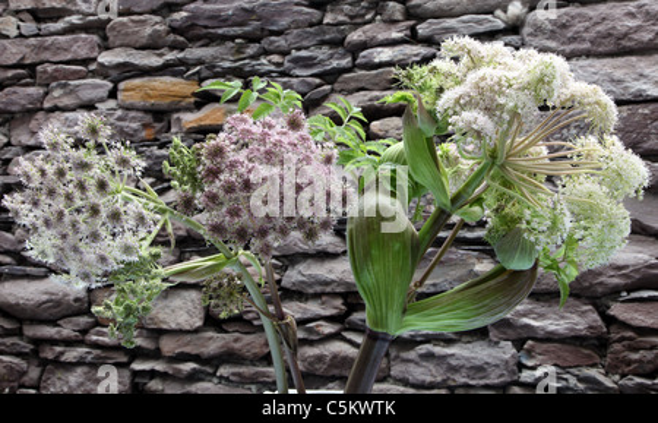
Between the flower bud cluster at [265, 182] and the green stem at [239, 268], the lens is nearest to the flower bud cluster.
The real width of the flower bud cluster at [265, 182] is roughly 12 cm.
Physically, the green stem at [239, 268] is about 25 cm in length.
The green leaf at [382, 259] sits 59 cm from the camera.
The green leaf at [382, 259] is approximately 6 cm in width.
The real-world length of the green leaf at [382, 259] comes to approximately 12 cm.
Straight-line distance, the cream flower cluster at [508, 91] to the flower bud cluster at [265, 182]: 21 cm.
